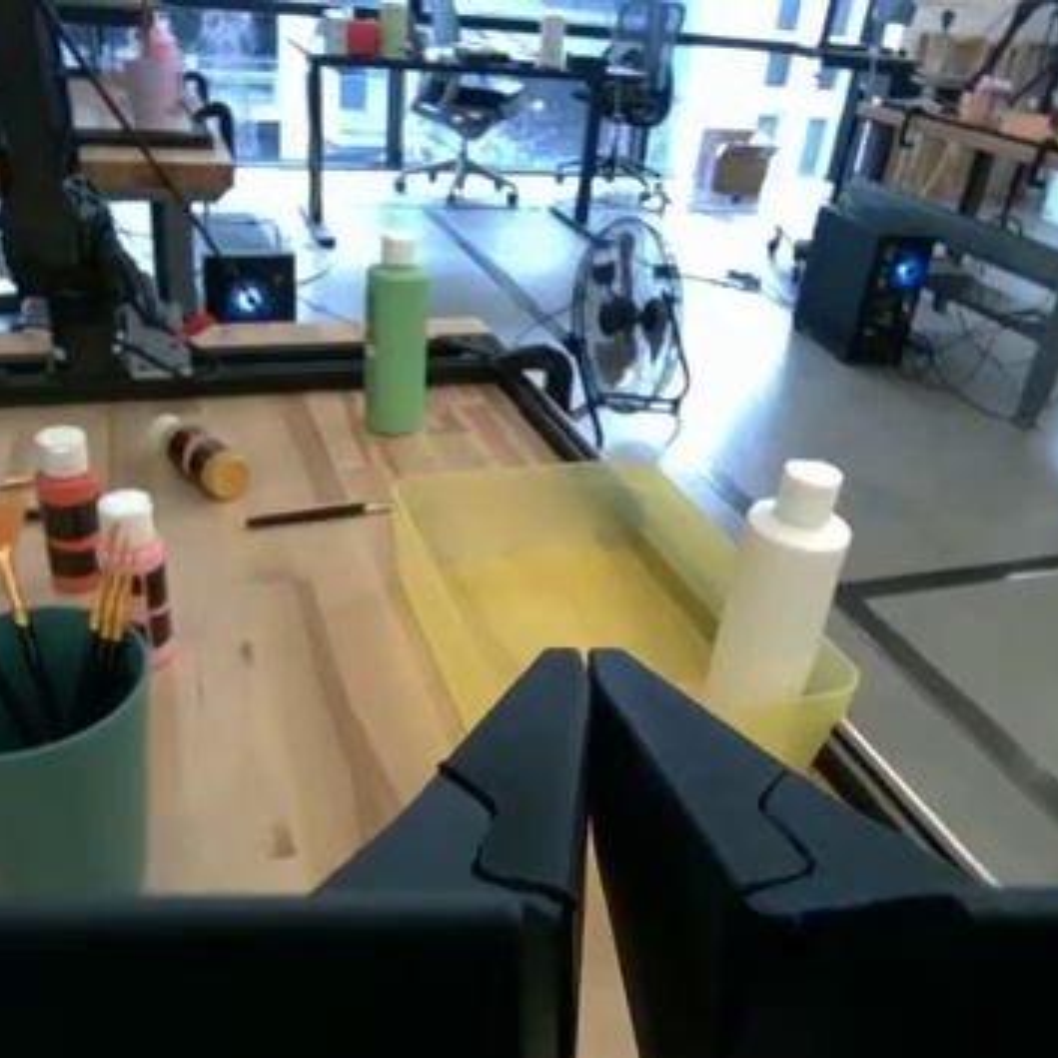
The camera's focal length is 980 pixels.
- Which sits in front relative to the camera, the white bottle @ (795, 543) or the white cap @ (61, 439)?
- The white bottle, I think.
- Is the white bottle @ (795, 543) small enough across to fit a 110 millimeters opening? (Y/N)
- Y
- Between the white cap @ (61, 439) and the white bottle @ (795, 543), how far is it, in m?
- It's about 0.405 meters.
